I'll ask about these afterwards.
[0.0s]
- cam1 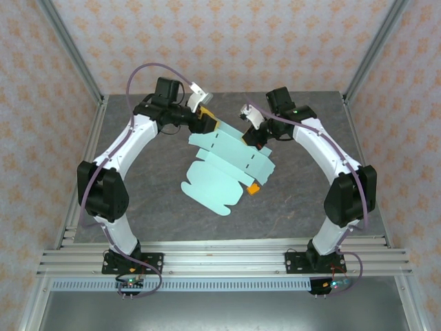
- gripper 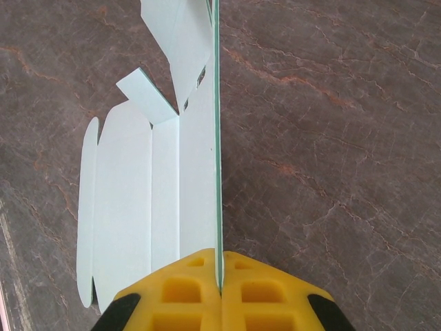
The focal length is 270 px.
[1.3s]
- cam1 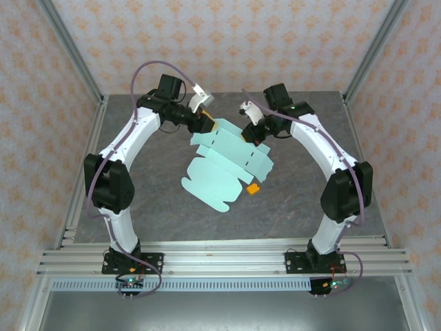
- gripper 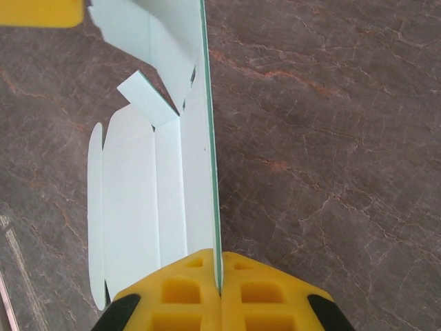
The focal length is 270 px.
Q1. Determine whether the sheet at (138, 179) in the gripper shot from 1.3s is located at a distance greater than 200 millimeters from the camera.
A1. yes

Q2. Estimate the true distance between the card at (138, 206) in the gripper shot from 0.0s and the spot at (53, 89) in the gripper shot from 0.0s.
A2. 268 millimeters

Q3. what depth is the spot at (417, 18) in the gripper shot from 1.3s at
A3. 298 millimeters

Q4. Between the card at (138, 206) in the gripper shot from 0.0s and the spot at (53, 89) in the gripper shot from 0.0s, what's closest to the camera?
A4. the card at (138, 206) in the gripper shot from 0.0s

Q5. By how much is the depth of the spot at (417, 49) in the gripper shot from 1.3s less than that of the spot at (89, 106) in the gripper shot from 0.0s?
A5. 82 millimeters

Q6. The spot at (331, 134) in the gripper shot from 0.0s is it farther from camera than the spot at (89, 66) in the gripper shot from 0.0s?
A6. no

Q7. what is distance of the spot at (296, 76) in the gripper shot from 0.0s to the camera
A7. 326 millimeters

